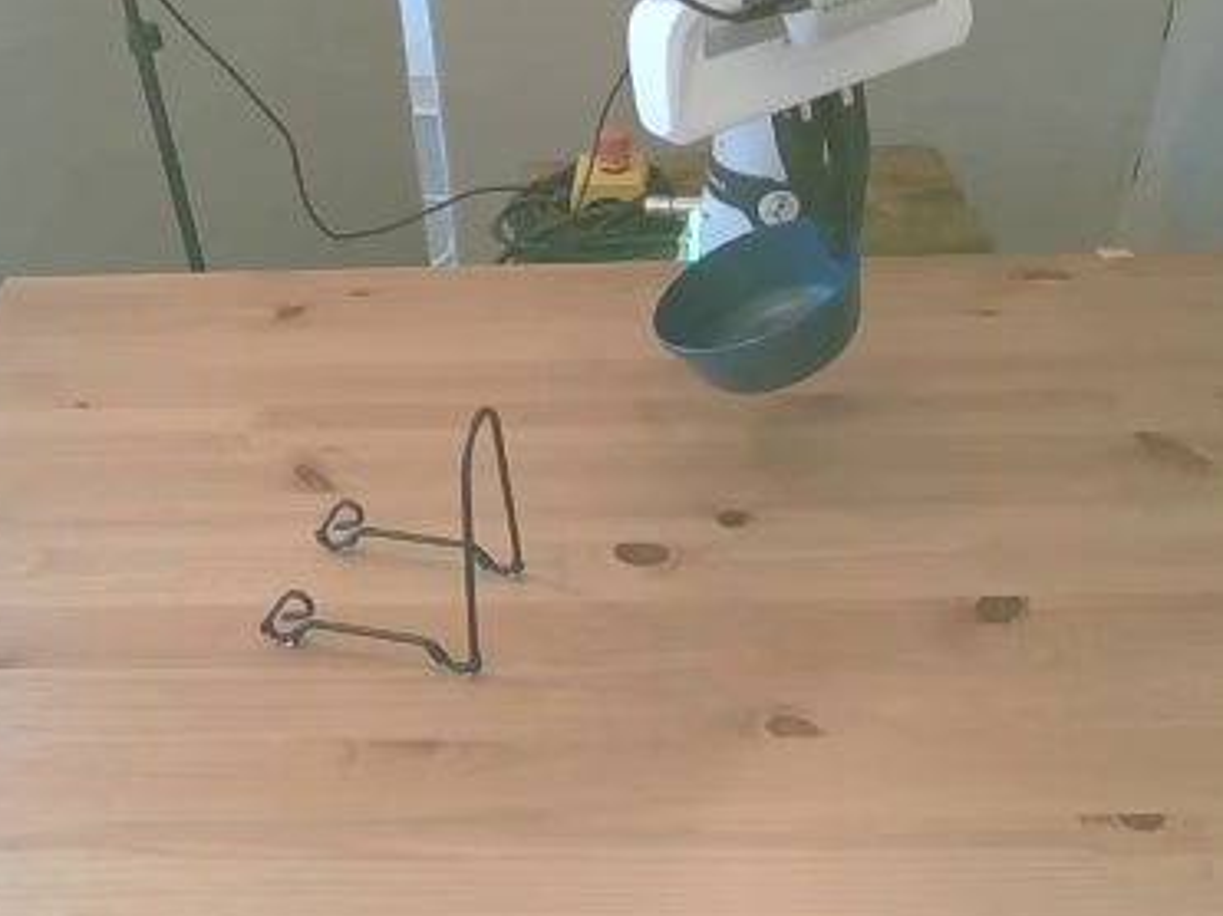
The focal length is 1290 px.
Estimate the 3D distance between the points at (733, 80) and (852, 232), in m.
0.124
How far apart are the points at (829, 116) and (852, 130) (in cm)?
1.7
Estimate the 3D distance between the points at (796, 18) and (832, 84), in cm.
4.2
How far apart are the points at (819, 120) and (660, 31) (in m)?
0.115
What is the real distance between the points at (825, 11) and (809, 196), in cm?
10.4
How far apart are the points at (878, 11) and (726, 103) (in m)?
0.101
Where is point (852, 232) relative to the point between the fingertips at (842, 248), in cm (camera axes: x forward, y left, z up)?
-1.4, -0.3, 0.8
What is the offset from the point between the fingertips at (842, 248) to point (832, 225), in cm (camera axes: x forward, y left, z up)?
-2.1, 1.0, 1.1
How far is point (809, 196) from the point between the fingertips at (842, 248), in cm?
4.1
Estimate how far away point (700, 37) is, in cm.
65.8
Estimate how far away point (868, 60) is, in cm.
70.1
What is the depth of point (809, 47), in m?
0.684
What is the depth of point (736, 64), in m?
0.670
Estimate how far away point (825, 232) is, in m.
0.741
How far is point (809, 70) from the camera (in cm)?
68.8
